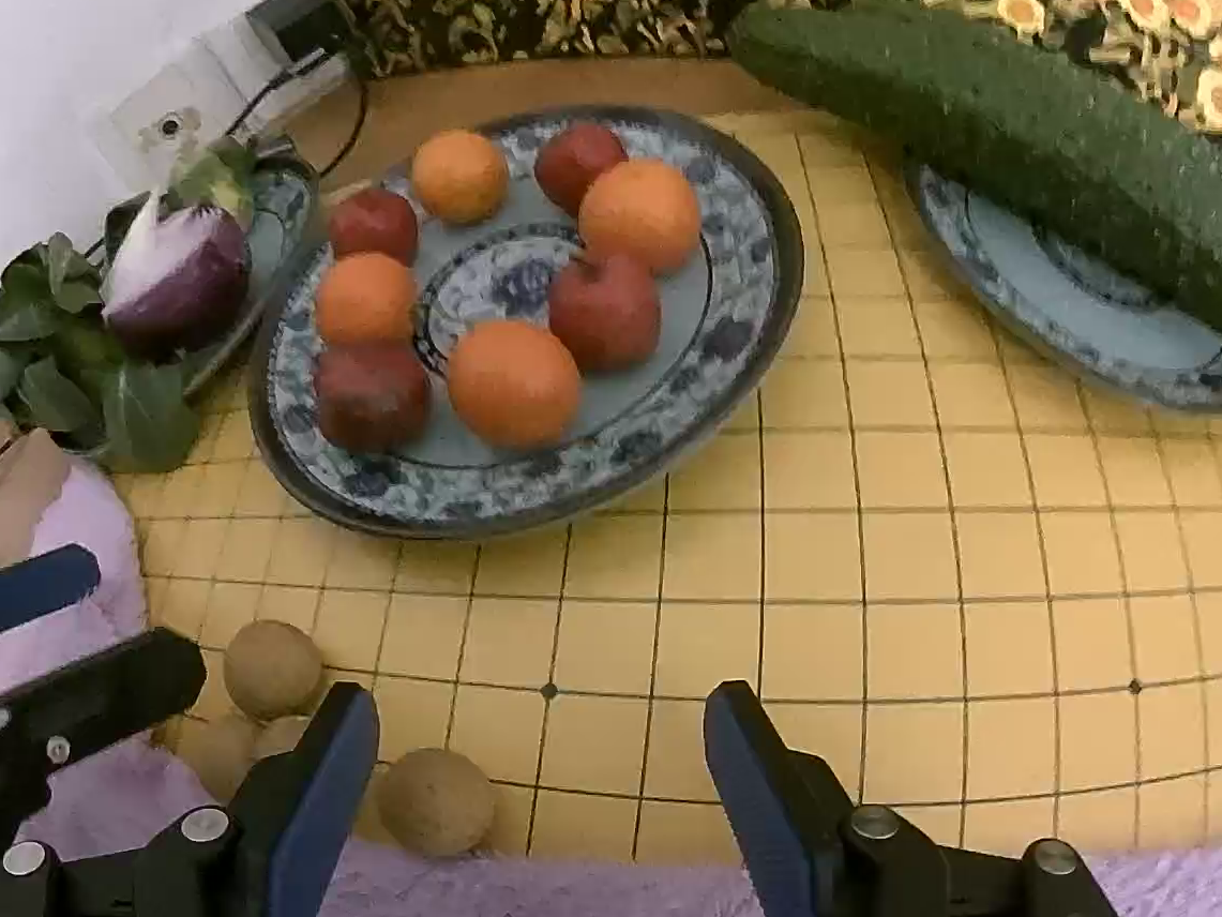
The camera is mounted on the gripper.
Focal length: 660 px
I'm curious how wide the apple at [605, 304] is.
28 mm

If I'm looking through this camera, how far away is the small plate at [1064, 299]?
141 mm

